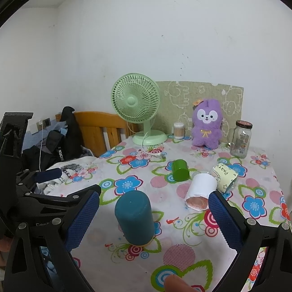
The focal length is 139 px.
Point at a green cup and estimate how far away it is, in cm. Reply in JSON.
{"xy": [180, 169], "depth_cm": 38.3}
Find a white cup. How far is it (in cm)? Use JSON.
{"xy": [200, 190], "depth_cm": 28.0}
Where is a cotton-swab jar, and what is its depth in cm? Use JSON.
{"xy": [178, 130], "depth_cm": 67.0}
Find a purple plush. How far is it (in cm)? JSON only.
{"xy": [207, 124], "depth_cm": 54.2}
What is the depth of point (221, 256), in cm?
18.6
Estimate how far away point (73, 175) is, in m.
0.444
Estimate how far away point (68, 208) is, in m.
0.109
